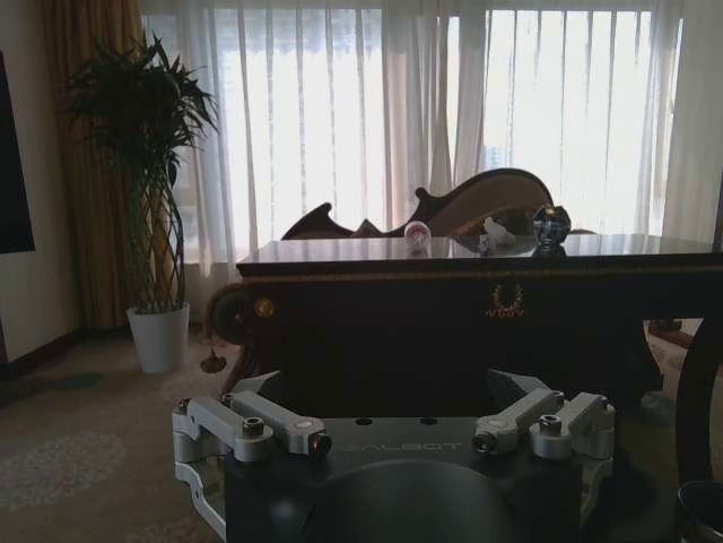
how far away is point 694,428 from the camera in this shot
In m, please. Reply in plain English.
Answer: In this image, the depth of point 694,428 is roughly 1.12 meters.
Estimate the camera's range to point 63,41. In m, please. Reply in plain English.
Answer: From the viewpoint of this photo, point 63,41 is 2.69 meters away.
Find which of point 259,153 and point 689,445 lies farther from the camera. Reply in plain English.
Answer: Ranking point 259,153 and point 689,445 by depth, the farther comes out as point 259,153.
Along the viewing direction, how far away is point 685,104, in m? Reply in plain English.
Answer: The estimated depth of point 685,104 from the camera is 2.60 meters.
Estimate the true distance between point 390,43 and point 685,104. In m, please. Reply in plain English.
Answer: The segment joining point 390,43 and point 685,104 has a length of 1.84 meters.
Measure the straight-line distance from point 63,41 to point 232,131. In m, please. Reply in plain English.
Answer: The distance of point 63,41 from point 232,131 is about 1.08 meters.
need distance point 694,428 to point 689,445
In m, please. Reply in plain English.
Answer: From point 694,428 to point 689,445 it is 0.04 meters.
